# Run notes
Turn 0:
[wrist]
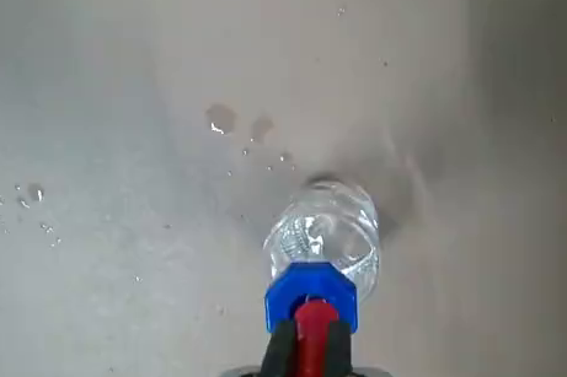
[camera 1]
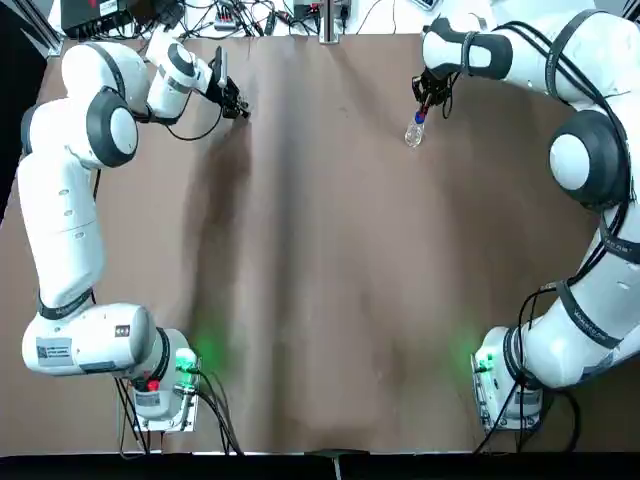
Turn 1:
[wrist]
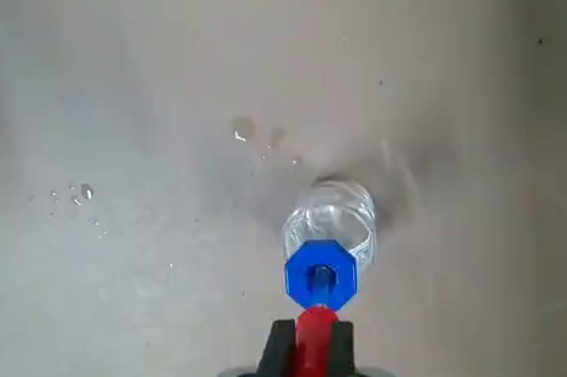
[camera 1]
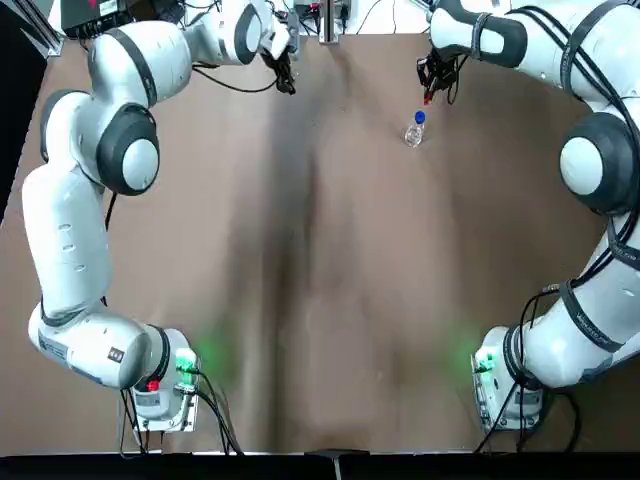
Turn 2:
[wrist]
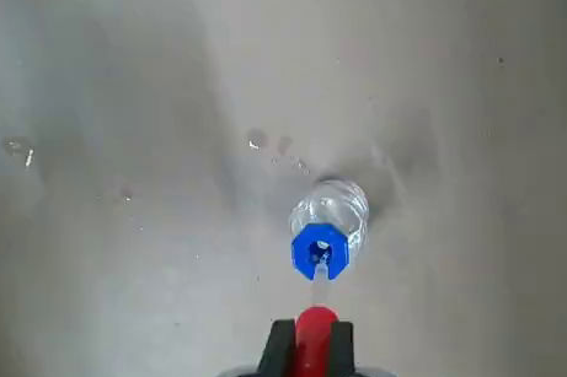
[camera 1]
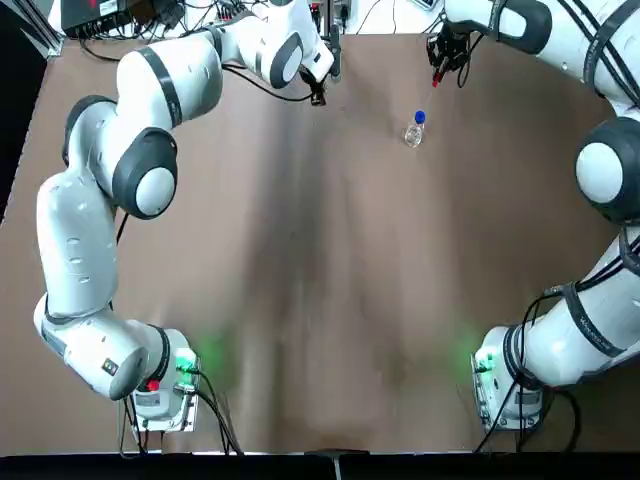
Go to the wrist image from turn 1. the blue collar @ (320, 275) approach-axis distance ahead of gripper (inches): 2.9
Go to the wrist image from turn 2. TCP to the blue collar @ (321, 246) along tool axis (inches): 5.6
